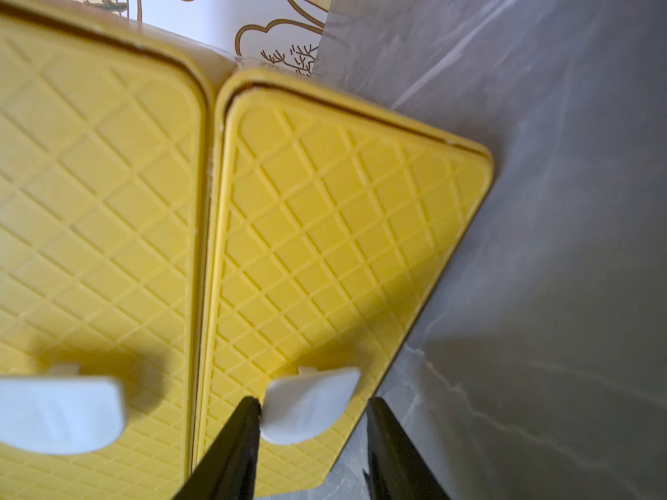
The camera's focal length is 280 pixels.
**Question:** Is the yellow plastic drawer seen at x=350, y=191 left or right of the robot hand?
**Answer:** right

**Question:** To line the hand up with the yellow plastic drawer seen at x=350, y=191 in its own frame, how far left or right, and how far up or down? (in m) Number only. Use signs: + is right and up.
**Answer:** [0.010, 0.069]

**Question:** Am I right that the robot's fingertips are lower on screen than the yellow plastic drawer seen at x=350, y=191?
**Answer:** yes

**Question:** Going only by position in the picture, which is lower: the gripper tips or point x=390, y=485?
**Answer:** point x=390, y=485

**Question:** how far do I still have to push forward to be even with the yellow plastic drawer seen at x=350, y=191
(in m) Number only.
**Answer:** 0.008

